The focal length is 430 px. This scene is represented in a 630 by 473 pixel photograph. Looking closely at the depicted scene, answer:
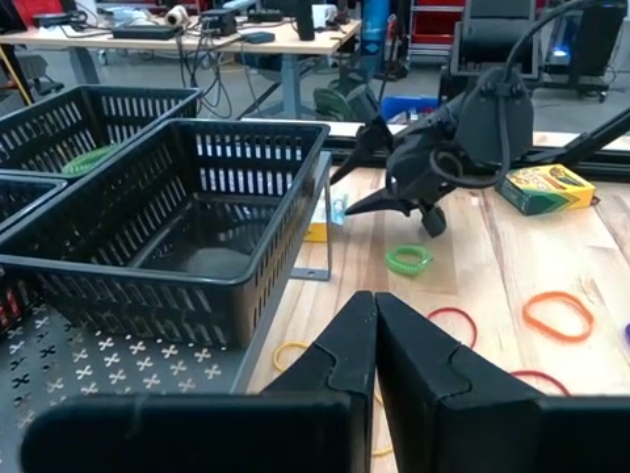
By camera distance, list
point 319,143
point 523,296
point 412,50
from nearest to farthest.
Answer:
point 319,143, point 523,296, point 412,50

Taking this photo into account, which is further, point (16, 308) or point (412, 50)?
point (412, 50)

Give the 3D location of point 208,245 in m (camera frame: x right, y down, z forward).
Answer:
(-0.066, 0.005, 0.268)

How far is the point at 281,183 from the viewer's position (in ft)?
0.96

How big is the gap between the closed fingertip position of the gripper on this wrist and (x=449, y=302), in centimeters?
31.7

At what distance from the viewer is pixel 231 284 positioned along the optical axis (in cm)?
15.9

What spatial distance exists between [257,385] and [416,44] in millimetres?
4168

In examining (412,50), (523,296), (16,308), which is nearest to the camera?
(16,308)

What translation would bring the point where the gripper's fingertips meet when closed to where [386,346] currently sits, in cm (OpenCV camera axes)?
(-0.1, 0.2, -2.4)

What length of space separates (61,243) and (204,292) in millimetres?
88

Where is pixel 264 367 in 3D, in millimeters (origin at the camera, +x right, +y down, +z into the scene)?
(-41, 107, 351)

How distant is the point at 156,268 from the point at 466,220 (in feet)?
1.27

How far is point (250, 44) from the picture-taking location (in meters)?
1.74

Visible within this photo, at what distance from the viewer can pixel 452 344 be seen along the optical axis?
0.240ft

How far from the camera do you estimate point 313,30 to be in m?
1.79

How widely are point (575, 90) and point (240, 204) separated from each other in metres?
3.99

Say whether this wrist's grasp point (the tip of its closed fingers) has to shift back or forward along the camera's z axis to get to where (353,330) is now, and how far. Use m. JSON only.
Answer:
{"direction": "back", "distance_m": 0.027}

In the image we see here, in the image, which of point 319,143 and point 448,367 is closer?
point 448,367

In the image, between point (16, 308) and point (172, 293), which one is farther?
point (16, 308)

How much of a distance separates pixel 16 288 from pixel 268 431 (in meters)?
0.21

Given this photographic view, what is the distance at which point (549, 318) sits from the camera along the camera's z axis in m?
0.38

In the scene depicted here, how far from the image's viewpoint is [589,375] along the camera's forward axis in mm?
326

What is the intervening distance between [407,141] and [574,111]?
10.994 feet

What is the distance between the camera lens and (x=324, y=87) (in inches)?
103.49

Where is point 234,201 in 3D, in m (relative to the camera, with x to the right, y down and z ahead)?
(-0.057, -0.025, 0.306)

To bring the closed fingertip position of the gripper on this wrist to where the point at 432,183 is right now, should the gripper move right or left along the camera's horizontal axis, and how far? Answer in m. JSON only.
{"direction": "right", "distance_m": 0.096}

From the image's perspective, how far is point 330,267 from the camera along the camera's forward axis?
0.43 metres
